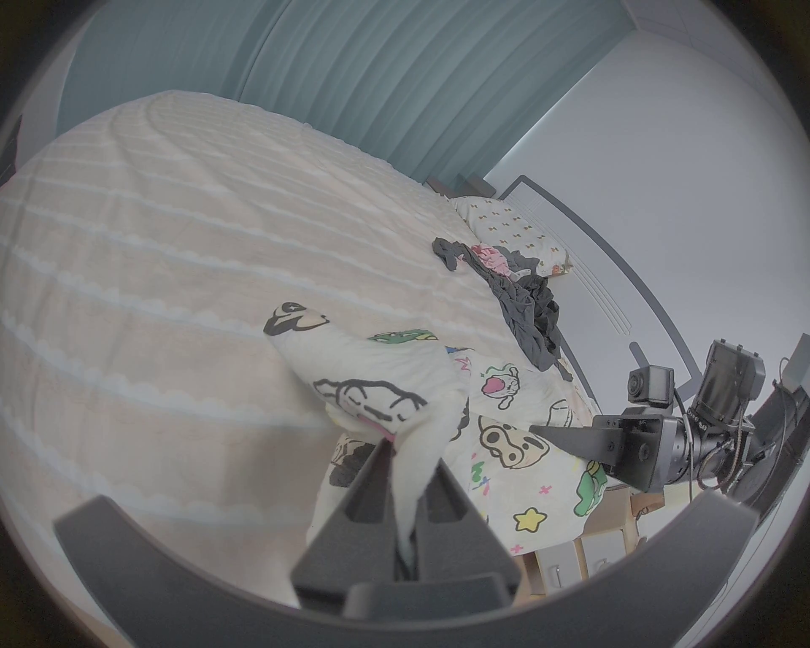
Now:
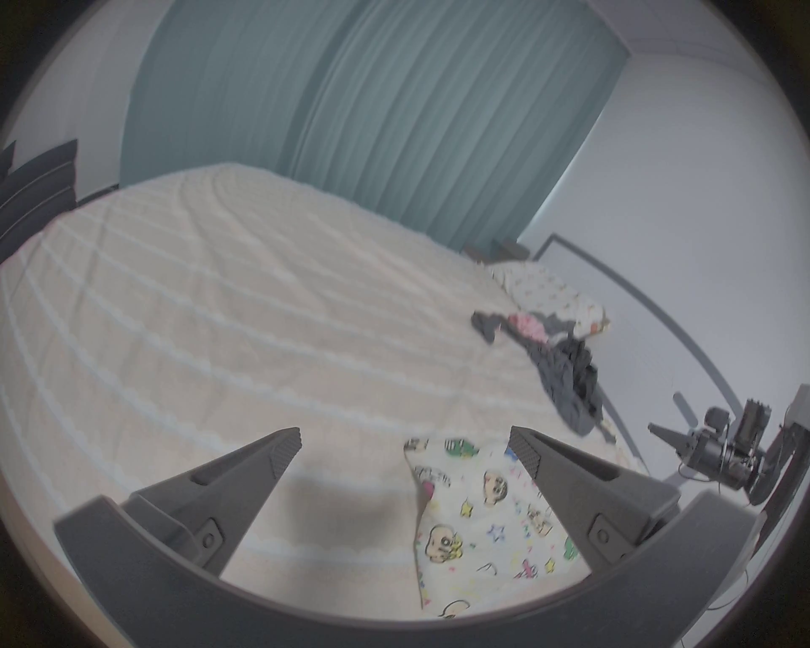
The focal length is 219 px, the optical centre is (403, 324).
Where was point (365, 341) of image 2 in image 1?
[309, 256]
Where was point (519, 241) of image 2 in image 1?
[486, 178]
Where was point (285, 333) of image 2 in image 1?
[209, 249]
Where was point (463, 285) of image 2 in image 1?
[424, 213]
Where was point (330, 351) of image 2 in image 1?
[263, 266]
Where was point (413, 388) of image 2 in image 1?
[366, 309]
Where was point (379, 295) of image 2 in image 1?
[328, 211]
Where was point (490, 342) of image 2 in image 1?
[452, 269]
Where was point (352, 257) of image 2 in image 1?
[298, 173]
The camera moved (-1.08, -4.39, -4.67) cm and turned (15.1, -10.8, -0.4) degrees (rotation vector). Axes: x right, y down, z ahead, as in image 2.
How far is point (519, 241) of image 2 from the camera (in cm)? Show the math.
In image 1: (486, 178)
Lens distortion: too large to triangulate
Depth by eye: about 158.5 cm
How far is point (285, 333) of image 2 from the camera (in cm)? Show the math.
In image 1: (209, 249)
Lens distortion: too large to triangulate
Depth by eye: about 29.6 cm
